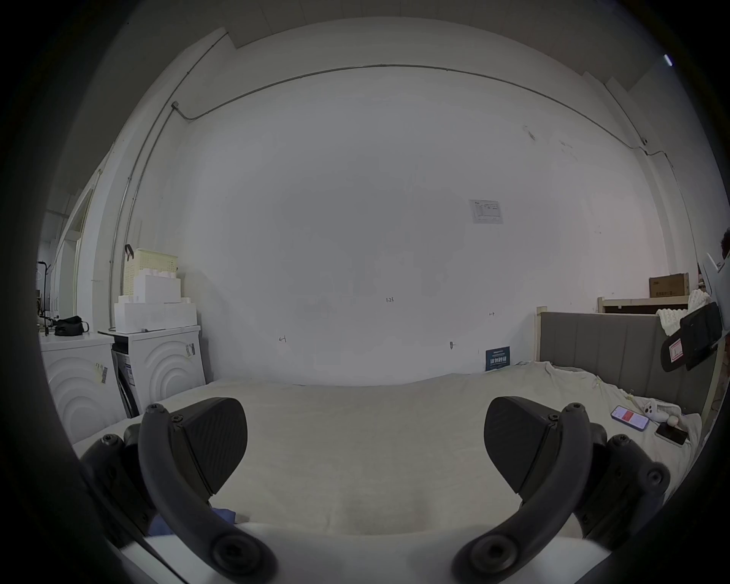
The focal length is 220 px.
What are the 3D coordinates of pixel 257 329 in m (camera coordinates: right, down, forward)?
(-0.674, 0.230, 1.219)

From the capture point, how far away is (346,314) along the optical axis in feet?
3.90

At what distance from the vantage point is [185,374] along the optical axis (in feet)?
3.04

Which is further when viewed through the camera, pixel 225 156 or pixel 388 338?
pixel 225 156

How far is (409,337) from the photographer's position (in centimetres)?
115.8

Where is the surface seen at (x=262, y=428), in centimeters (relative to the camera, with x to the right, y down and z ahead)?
(-36.9, 48.6, 61.6)

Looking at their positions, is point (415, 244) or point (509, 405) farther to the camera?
point (415, 244)

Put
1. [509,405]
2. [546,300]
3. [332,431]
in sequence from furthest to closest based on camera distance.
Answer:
[546,300] > [332,431] > [509,405]

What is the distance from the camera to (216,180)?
1.30 meters

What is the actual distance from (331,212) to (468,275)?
0.89 m

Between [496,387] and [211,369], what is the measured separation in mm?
1770

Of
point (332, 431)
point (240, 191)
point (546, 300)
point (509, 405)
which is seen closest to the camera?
point (509, 405)

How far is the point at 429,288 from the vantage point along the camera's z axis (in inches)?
45.97

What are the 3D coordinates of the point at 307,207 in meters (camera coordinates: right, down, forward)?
(-0.361, -0.531, 1.235)

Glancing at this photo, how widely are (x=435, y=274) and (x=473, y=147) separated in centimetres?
100.8

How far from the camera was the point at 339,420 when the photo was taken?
714 millimetres

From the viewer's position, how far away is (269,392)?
960 mm

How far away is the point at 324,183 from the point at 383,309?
2.816ft

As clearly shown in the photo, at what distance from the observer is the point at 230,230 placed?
4.160 ft

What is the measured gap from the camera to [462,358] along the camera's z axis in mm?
1131

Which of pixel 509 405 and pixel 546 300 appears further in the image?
pixel 546 300

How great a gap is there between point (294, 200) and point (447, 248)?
3.221 feet

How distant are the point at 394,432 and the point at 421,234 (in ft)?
3.30
